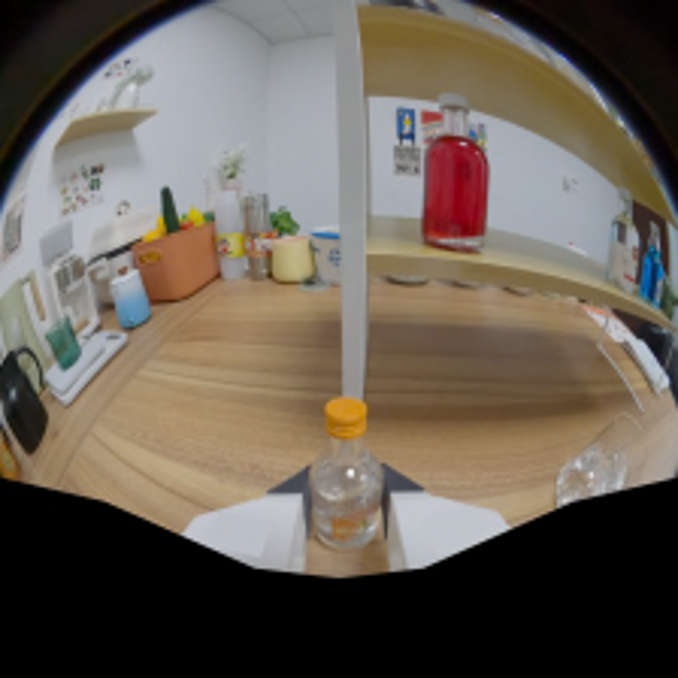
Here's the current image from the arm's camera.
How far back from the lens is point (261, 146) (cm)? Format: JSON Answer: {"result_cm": 144.5}
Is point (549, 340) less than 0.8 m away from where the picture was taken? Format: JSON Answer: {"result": true}
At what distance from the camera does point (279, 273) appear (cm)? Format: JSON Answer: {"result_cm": 54.2}
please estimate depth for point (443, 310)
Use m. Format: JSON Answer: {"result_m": 0.428}
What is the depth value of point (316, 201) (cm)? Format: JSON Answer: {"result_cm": 172.7}
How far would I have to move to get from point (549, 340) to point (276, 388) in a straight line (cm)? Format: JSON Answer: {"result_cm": 42.8}
